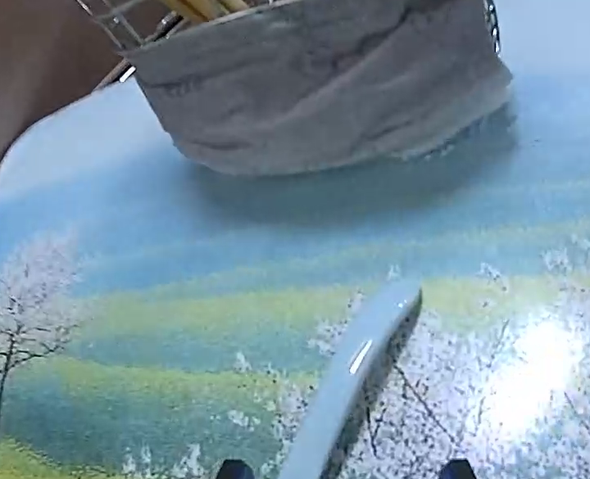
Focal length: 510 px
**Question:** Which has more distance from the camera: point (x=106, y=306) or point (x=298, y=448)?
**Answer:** point (x=106, y=306)

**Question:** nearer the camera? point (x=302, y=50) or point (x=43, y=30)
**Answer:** point (x=302, y=50)

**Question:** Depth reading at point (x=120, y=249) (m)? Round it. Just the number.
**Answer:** 0.24

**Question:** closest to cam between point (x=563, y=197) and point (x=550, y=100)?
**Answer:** point (x=563, y=197)

